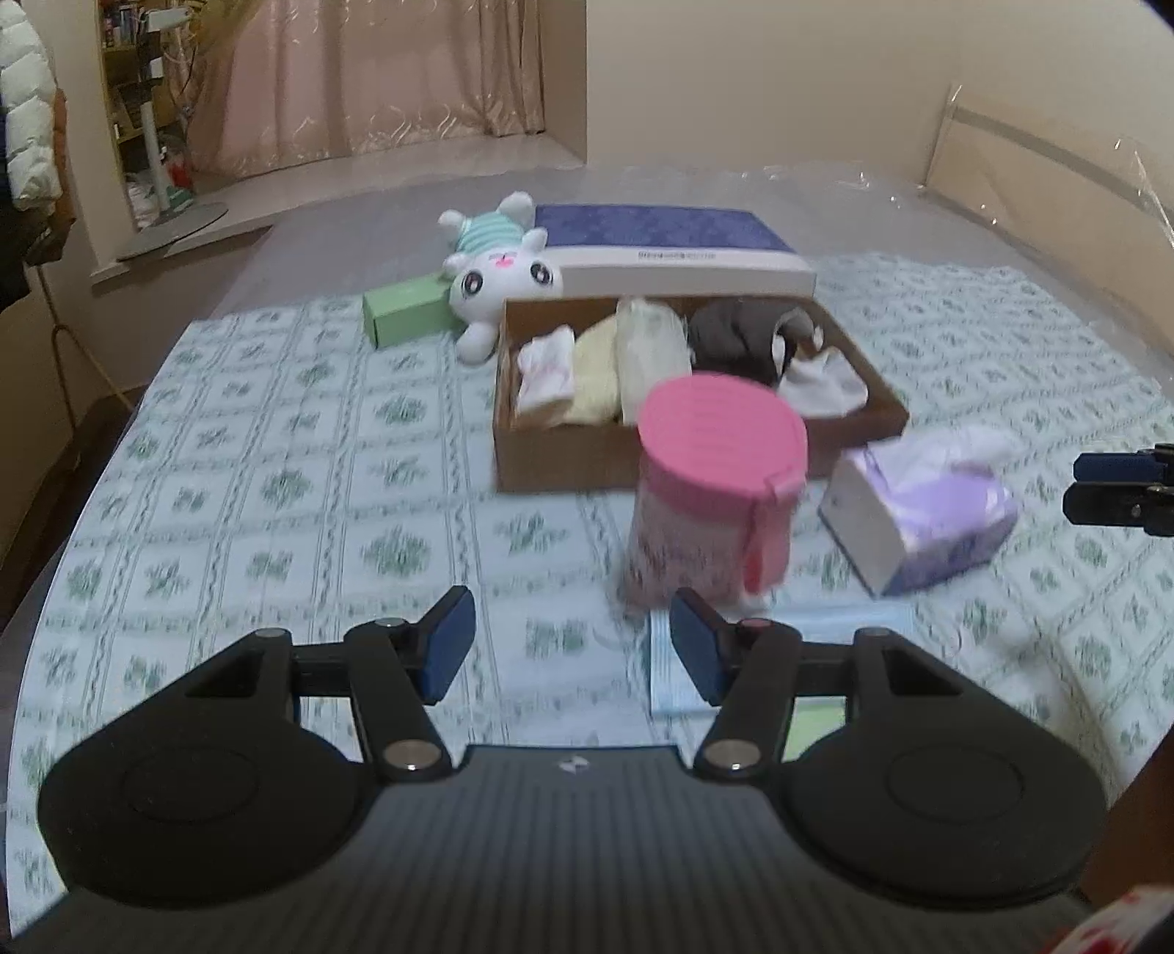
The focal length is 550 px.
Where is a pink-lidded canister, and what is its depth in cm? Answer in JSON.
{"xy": [716, 500], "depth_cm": 25.5}
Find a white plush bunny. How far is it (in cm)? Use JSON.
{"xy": [500, 276], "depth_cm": 53.9}
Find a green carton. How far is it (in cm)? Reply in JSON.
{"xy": [404, 309], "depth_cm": 57.5}
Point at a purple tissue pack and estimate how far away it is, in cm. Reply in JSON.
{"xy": [918, 514], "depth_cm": 31.1}
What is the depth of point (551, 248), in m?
0.64
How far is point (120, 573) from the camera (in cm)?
33.8
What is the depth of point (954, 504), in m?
0.31
